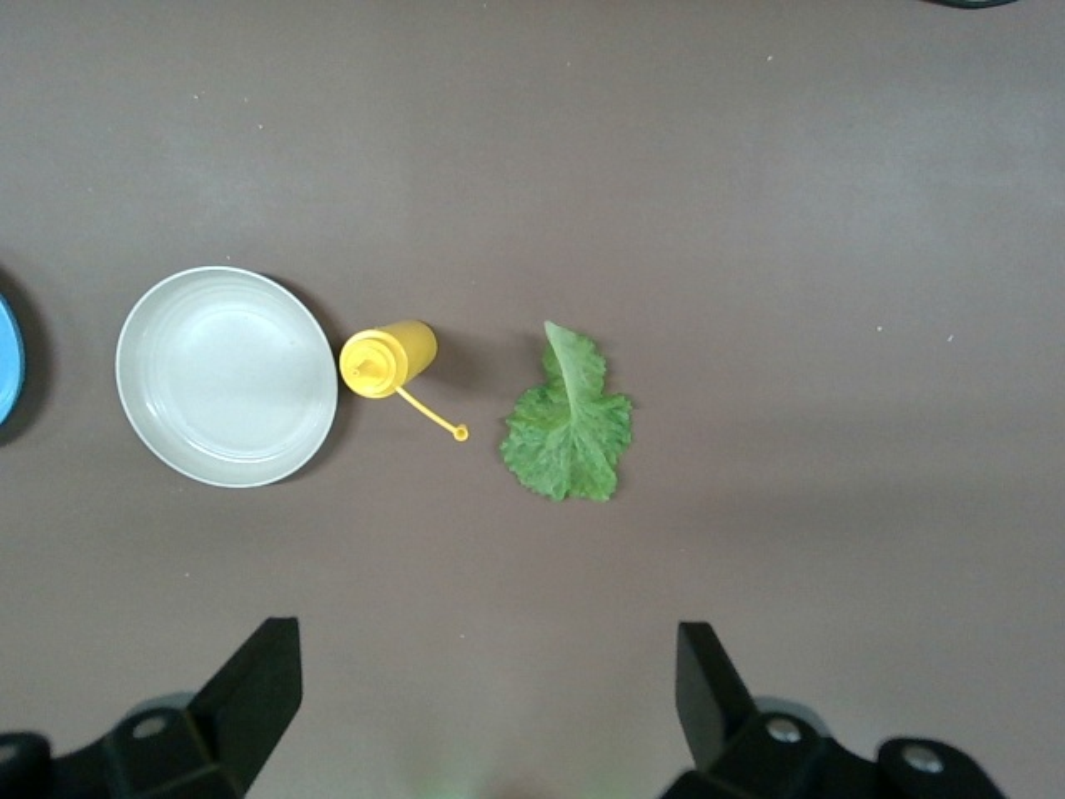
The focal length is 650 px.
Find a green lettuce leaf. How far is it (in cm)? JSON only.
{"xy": [563, 445], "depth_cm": 57.8}
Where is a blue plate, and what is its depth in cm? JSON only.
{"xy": [12, 358], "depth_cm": 57.4}
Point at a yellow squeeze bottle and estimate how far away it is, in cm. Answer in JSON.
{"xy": [383, 358], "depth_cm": 43.1}
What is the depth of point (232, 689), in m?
0.12
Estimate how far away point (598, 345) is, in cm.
57.8
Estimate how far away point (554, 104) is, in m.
0.54
